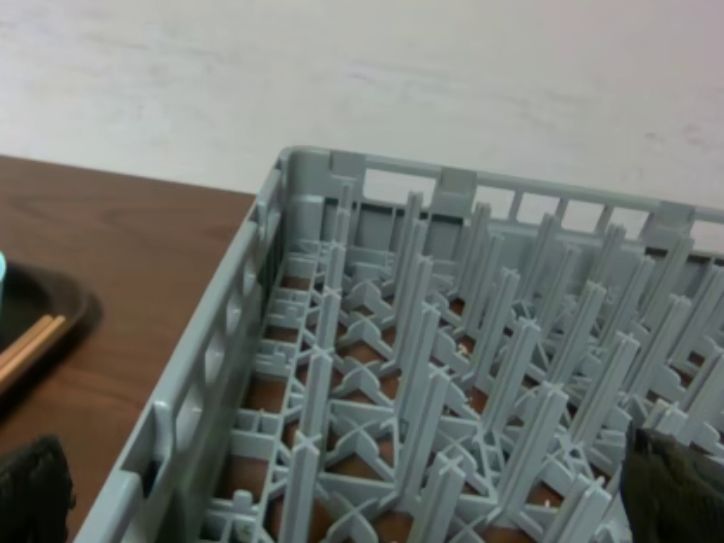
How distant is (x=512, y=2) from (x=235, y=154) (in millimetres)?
307

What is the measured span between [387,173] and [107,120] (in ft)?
1.026

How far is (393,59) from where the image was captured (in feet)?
1.780

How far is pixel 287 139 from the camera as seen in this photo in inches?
23.04

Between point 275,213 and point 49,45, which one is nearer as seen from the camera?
point 275,213

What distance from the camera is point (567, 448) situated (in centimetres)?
32.8

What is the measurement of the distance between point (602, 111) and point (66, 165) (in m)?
0.568

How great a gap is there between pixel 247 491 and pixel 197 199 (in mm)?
376

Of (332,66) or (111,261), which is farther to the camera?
(332,66)

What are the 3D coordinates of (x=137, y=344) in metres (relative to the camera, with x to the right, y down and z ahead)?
(-0.153, 0.050, 0.372)

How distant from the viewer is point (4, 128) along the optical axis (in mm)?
600

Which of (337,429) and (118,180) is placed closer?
(337,429)

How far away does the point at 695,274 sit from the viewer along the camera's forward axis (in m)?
0.505

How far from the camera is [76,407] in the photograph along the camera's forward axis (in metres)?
0.317

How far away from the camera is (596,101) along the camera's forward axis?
1.794ft

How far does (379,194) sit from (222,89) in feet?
0.677

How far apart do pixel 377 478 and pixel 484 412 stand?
7.9cm

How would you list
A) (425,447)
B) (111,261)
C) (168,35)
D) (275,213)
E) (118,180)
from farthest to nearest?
(118,180) → (168,35) → (111,261) → (275,213) → (425,447)

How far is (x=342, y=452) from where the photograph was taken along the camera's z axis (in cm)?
29.8

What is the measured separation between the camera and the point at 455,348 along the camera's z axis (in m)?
0.394

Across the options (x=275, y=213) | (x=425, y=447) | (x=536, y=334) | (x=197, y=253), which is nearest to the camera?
(x=425, y=447)

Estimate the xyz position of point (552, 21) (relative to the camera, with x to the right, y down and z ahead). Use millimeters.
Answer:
(172, -227, 518)

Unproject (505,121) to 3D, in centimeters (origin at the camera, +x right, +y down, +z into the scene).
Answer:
(14.1, -14.8, 56.2)
